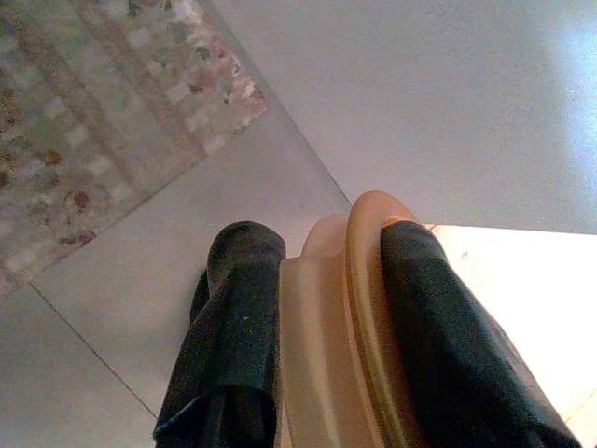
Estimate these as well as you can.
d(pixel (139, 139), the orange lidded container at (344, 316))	60.1 cm
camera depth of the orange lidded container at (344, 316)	6.9 cm
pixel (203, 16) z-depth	61.3 cm
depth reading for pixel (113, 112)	58.2 cm
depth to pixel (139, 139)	59.1 cm
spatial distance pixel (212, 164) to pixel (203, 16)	24.0 cm
